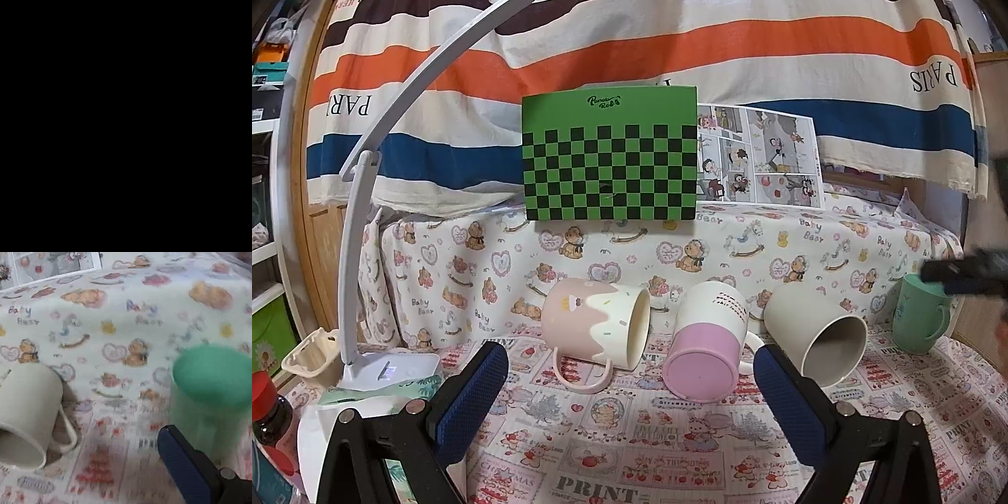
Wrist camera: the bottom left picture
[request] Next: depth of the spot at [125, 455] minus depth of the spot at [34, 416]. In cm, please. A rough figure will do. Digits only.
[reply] 3
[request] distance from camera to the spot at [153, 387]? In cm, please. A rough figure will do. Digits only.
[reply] 28
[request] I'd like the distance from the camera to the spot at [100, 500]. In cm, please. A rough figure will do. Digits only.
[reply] 19
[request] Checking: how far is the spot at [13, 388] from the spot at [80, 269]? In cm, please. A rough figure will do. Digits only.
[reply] 18
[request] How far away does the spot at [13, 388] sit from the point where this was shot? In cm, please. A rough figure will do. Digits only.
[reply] 22
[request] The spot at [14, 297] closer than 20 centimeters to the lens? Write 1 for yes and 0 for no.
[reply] 0
